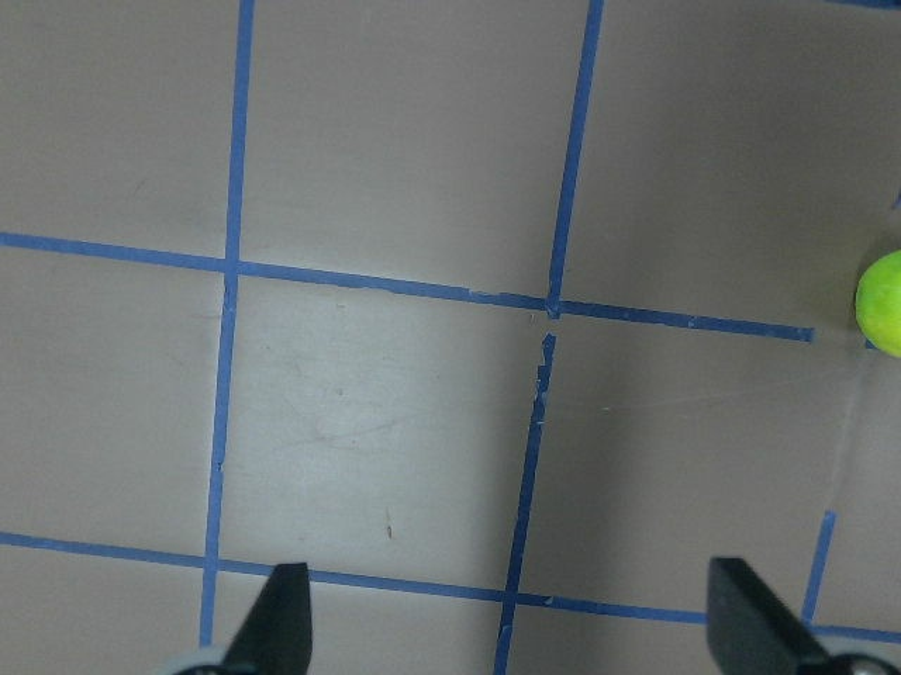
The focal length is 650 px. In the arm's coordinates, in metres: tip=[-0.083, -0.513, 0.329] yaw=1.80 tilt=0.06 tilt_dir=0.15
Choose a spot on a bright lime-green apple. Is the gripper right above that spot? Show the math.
Bright lime-green apple: at (877, 301)
Where the gripper would land: (472, 342)
Offset right in the image ~ 0.274 m
Offset up in the image ~ 0.035 m
Image right, in the arm's axes = (cos(yaw), sin(yaw)) = (cos(1.80), sin(1.80)) = (-0.227, 0.974)
Image up, in the arm's axes = (-sin(yaw), cos(yaw)) = (-0.974, -0.227)
Move = offset right * image right + offset up * image up = 0.274 * (-0.227, 0.974) + 0.035 * (-0.974, -0.227) = (-0.096, 0.259) m
Target = tip + move = (-0.083, -0.513) + (-0.096, 0.259) = (-0.179, -0.254) m
Distance to move = sqrt((-0.096)**2 + 0.259**2) = 0.276 m
Lined up (within 0.02 m)? 0.276 >= 0.02, so no
